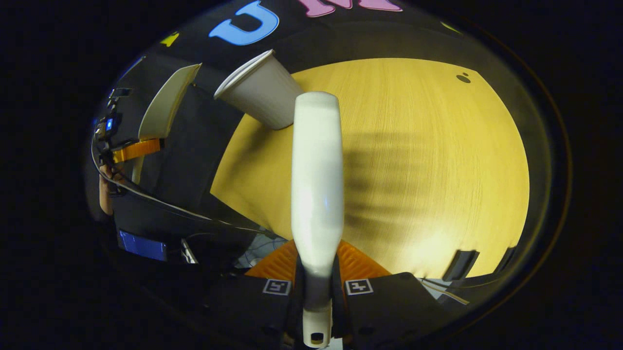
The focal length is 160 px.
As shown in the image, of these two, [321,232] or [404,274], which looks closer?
[404,274]

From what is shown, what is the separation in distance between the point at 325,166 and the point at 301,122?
0.128ft

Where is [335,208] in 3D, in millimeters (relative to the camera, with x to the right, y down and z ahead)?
(14, 21, 94)

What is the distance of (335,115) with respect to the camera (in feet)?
0.339

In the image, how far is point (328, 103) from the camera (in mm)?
104

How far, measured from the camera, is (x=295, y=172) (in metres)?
0.098

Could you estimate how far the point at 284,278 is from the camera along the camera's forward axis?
0.072 meters

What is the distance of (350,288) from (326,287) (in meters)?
0.039

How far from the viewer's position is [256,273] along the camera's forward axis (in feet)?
0.240

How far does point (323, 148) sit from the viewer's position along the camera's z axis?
0.320ft

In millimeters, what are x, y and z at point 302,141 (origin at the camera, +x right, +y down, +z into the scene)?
(-7, -27, 98)

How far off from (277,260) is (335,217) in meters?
0.053

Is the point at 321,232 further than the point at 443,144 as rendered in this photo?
No

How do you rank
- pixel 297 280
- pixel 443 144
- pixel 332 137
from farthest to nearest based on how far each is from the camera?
pixel 443 144
pixel 332 137
pixel 297 280

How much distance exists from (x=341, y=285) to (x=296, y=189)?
2.83 inches

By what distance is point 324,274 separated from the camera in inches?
3.48

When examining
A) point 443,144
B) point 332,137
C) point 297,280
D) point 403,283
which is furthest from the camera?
point 443,144

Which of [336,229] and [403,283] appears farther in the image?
[336,229]

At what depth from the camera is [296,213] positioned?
0.095 m

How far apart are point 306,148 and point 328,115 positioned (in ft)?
0.111

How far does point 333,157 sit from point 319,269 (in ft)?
0.283

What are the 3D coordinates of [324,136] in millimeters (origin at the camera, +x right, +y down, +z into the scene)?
(8, -31, 99)

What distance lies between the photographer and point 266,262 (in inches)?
3.46
